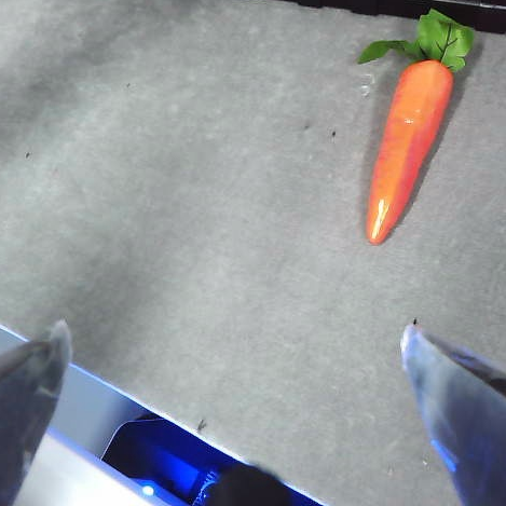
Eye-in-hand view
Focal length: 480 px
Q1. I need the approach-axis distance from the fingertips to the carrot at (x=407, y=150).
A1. 0.229 meters

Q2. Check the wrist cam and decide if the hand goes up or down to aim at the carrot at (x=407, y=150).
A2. up

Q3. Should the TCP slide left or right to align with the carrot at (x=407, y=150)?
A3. right

